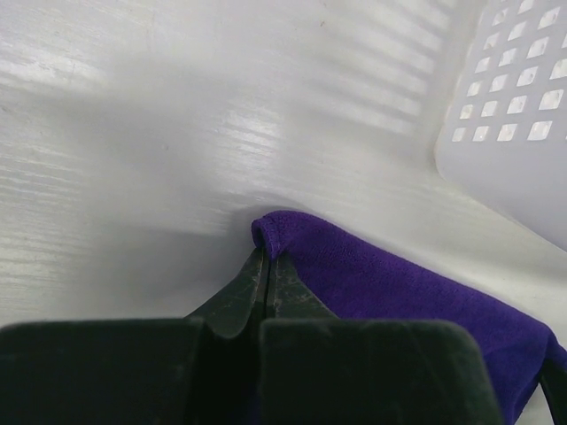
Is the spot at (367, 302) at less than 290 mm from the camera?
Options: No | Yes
Yes
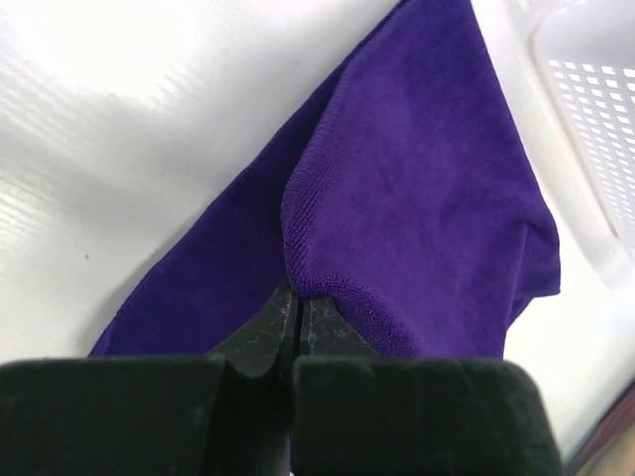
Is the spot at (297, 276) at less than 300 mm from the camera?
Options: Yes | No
Yes
